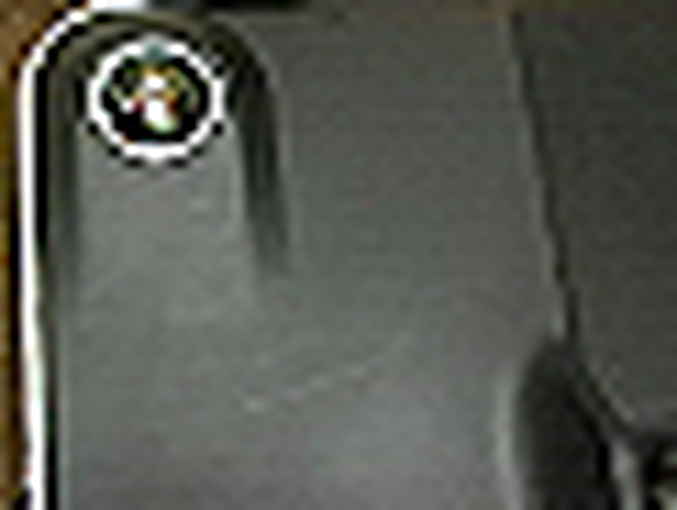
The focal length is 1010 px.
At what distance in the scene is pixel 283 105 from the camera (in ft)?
1.56

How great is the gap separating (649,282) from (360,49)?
188 millimetres

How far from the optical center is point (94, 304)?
1.473 feet

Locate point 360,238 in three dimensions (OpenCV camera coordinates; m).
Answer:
(0.011, -0.008, 0.467)

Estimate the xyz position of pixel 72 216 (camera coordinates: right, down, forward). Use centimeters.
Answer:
(-10.6, -1.8, 45.2)

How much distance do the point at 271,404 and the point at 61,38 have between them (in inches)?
7.13

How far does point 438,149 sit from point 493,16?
0.08 m

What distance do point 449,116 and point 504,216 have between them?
0.06 meters

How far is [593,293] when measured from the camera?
0.50 metres

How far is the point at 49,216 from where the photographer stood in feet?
1.48

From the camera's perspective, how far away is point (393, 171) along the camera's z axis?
18.69 inches

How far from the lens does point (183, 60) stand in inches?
17.99

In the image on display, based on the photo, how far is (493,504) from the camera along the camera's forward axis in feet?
1.45

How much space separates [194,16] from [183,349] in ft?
0.49

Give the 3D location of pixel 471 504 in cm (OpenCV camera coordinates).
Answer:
(5.8, 10.7, 44.1)

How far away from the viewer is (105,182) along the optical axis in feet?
1.50

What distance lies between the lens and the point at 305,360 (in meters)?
0.45

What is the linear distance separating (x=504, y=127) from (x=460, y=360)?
0.12 meters
